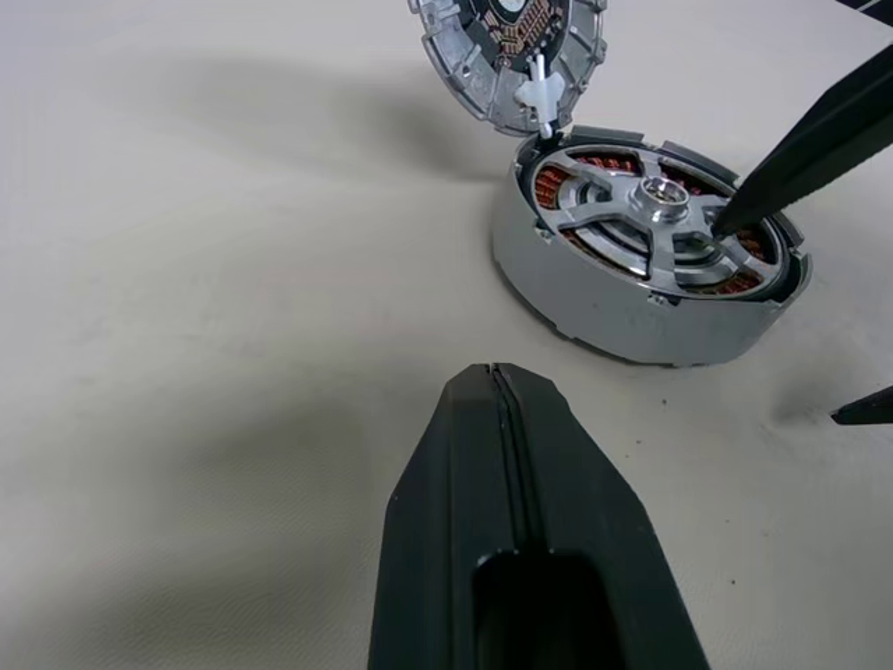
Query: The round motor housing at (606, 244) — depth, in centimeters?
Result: Estimated at 16.0 cm.
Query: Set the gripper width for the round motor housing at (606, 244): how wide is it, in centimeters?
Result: About 8.9 cm, judging by the image.
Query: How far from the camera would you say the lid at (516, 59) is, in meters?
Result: Roughly 0.182 m from the viewpoint.
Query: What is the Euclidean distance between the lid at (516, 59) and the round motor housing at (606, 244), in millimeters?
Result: ~72 mm
